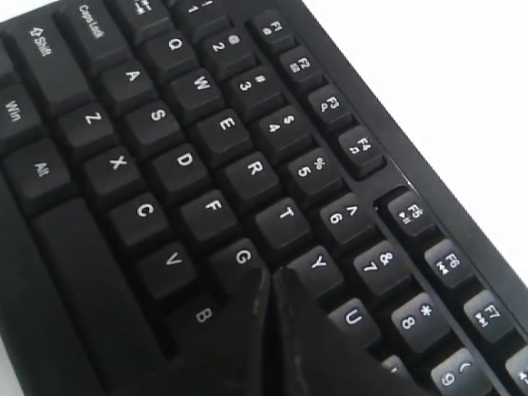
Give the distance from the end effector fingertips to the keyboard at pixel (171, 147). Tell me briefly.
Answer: The gap between the jaw tips and the keyboard at pixel (171, 147) is about 69 mm.
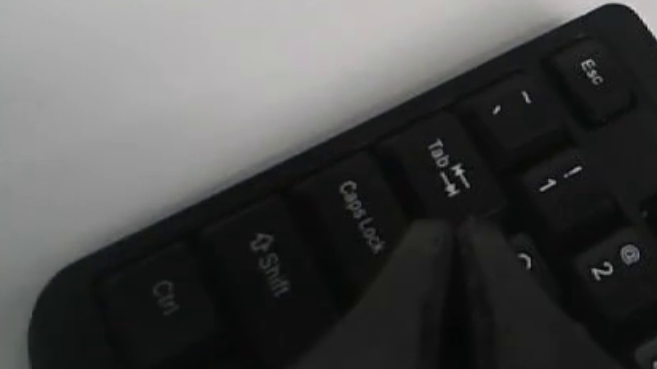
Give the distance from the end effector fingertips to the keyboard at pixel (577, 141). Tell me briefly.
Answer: The gap between the jaw tips and the keyboard at pixel (577, 141) is about 55 mm.
